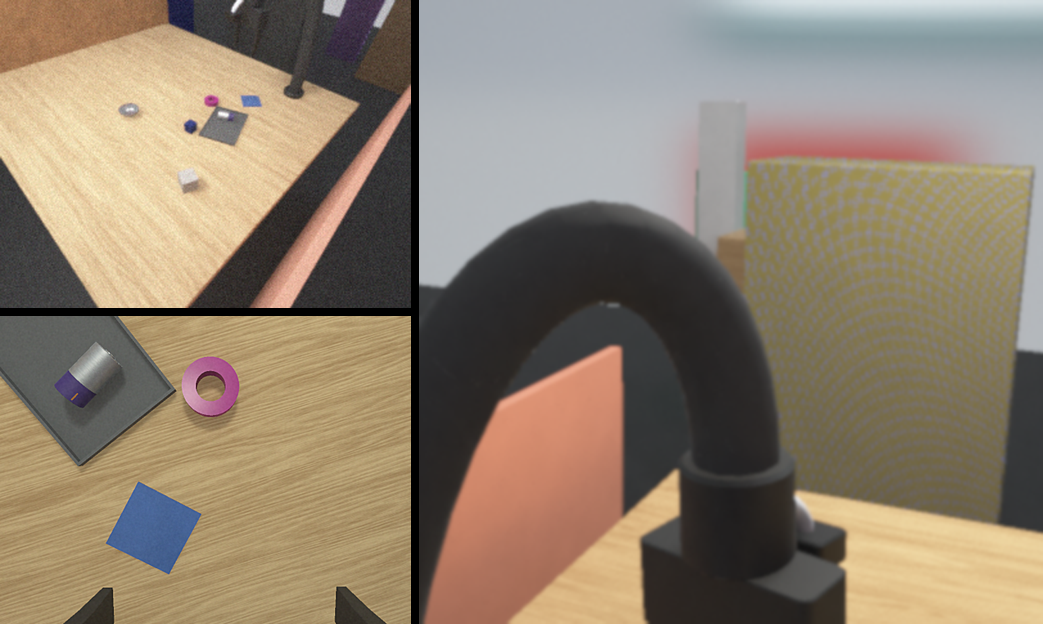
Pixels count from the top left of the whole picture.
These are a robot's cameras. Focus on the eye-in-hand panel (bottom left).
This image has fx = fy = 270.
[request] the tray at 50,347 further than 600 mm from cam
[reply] no
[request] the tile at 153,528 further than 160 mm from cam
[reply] yes
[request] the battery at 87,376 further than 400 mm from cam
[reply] no
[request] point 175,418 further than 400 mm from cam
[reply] no
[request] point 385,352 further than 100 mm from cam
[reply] yes
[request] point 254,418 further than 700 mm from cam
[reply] no
